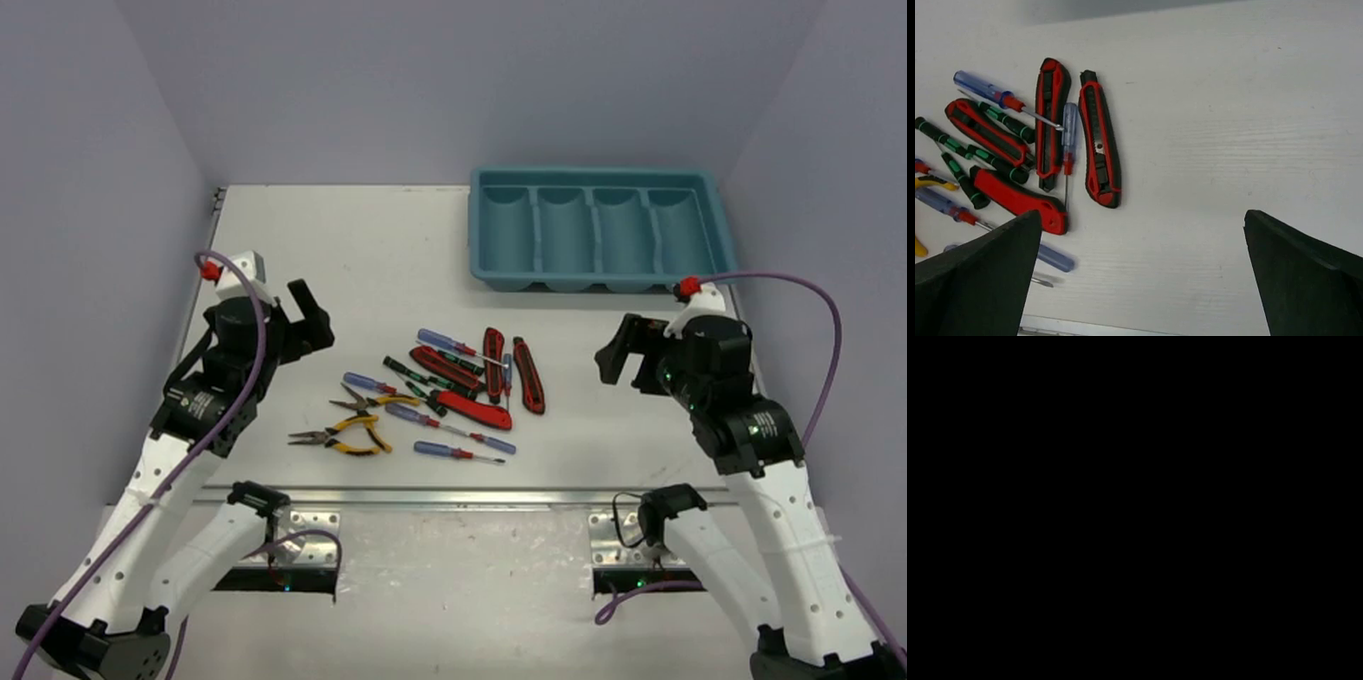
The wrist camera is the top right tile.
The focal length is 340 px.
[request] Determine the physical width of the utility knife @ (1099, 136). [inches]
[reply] Approx. 1.2 inches
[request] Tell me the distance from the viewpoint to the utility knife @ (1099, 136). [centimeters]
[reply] Approx. 37.3 centimeters
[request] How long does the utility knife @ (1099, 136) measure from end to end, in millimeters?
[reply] Approx. 152 millimeters
